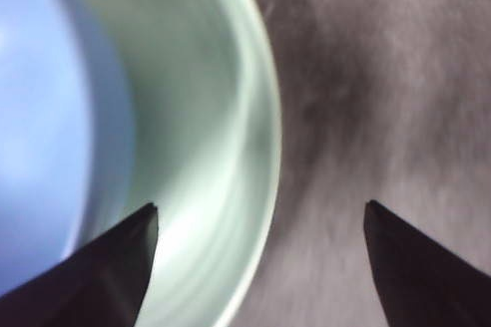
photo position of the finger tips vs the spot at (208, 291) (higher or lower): higher
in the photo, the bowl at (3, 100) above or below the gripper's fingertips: above
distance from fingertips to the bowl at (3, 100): 0.126 meters
